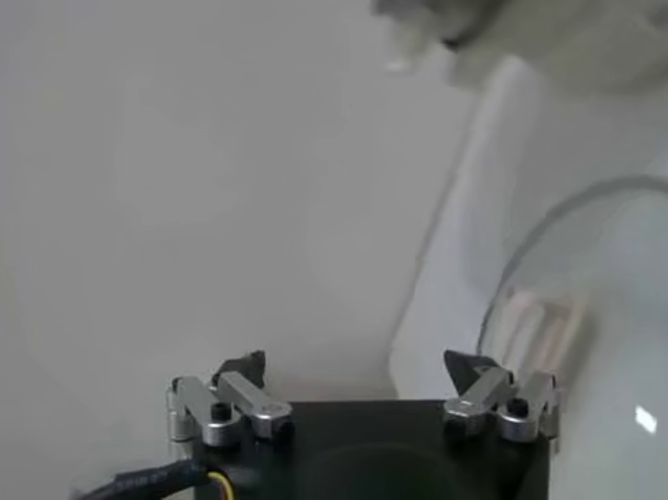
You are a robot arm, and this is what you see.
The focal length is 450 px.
Operator: Which is farther from the spot the photo was taken from, the spot at (595, 353) or the spot at (491, 481)?
Robot: the spot at (595, 353)
Operator: Which would the camera see as farther away: the spot at (442, 329) or the spot at (582, 284)?
Robot: the spot at (442, 329)
Operator: the depth at the spot at (325, 233) (inches)?
Robot: around 27.7 inches
Operator: The spot at (595, 353) is how far from the spot at (513, 63) (inches)?
Robot: around 17.2 inches
Operator: How far away does the spot at (513, 63) sit from the point where this was shot (inches)?
Robot: around 23.8 inches
Operator: How far into the scene is the spot at (187, 120), counting from the camera (inches)?
Robot: around 25.6 inches
Operator: Work out how far the spot at (325, 233) is from the spot at (442, 329). Use inches.
Robot: around 9.3 inches
